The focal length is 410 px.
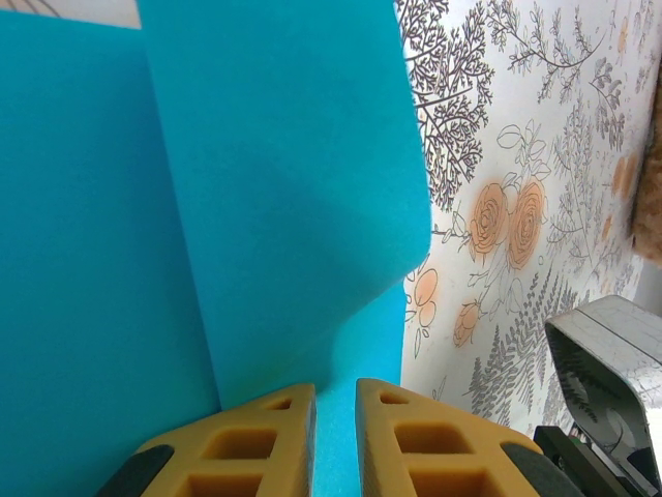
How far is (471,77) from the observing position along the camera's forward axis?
119mm

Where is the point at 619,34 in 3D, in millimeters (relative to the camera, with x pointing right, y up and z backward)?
(158, 116, -218)

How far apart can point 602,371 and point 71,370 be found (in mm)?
121

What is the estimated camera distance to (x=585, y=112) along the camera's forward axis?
0.21 metres

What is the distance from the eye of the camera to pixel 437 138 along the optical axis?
11.3 cm

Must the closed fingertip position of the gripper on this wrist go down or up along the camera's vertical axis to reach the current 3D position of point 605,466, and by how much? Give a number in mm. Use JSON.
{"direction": "down", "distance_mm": 42}

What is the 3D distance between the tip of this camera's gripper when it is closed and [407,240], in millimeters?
40

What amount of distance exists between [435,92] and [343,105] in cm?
4.4

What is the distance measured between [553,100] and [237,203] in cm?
16.1

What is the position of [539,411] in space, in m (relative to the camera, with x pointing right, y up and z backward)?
(0.144, -0.110, -0.272)

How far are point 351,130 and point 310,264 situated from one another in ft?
0.09

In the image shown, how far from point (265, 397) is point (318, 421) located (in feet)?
0.07

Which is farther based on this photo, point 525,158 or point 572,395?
point 525,158

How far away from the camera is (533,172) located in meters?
0.17

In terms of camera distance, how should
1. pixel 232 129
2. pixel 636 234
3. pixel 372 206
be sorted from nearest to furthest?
pixel 232 129, pixel 372 206, pixel 636 234

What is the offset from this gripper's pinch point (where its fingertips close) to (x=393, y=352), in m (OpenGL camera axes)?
(0.016, 0.008, -0.013)

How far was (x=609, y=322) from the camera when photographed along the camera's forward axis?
0.11 meters

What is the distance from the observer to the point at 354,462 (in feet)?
0.35

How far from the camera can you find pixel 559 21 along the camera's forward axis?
157mm

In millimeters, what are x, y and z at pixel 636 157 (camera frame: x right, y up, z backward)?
(252, 74, -328)

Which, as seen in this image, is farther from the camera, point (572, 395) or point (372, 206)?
point (572, 395)

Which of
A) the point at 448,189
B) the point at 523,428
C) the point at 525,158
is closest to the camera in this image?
the point at 448,189

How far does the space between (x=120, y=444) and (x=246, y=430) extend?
0.02 m

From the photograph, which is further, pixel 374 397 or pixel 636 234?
pixel 636 234

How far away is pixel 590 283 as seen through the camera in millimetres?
301

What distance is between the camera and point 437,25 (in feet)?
0.33

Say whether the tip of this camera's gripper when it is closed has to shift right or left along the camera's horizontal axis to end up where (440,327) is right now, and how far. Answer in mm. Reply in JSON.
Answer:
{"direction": "right", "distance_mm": 37}
